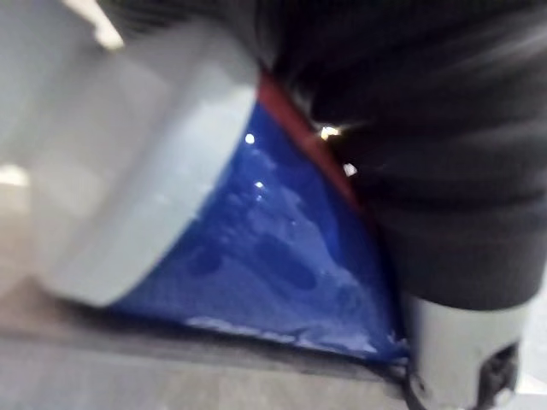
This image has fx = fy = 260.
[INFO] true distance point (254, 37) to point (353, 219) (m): 0.04
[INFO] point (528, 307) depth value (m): 0.06
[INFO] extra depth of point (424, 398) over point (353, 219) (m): 0.03
